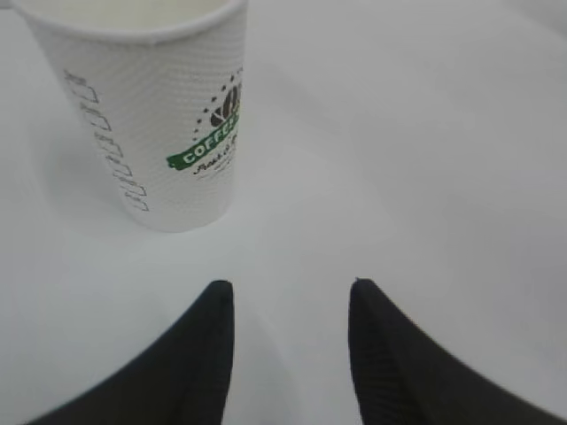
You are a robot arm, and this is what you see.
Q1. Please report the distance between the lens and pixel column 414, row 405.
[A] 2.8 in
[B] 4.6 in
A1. [A]

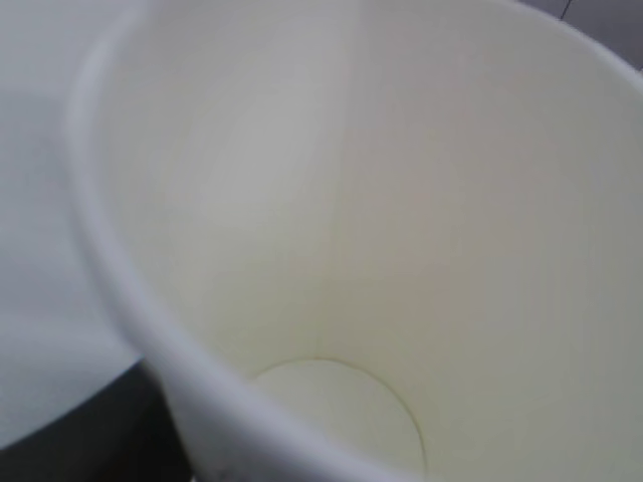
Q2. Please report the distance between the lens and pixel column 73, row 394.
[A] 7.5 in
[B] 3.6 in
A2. [A]

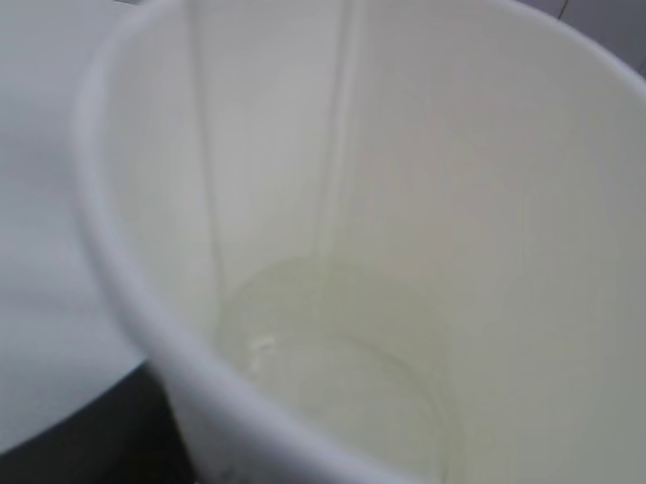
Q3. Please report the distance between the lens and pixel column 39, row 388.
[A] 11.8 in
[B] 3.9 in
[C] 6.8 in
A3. [C]

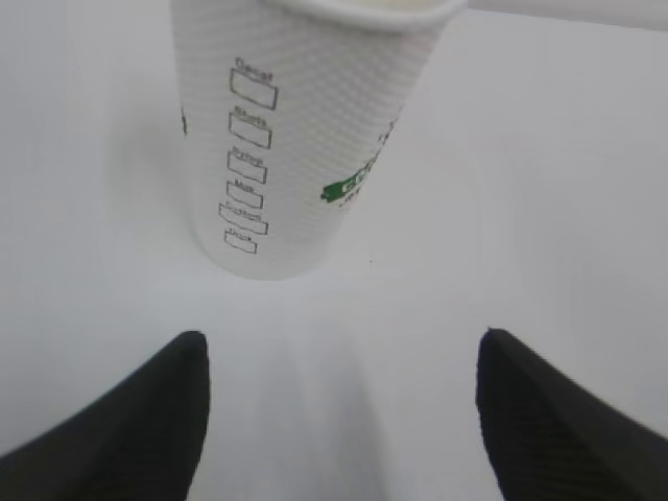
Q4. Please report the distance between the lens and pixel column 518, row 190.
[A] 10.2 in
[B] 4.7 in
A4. [A]

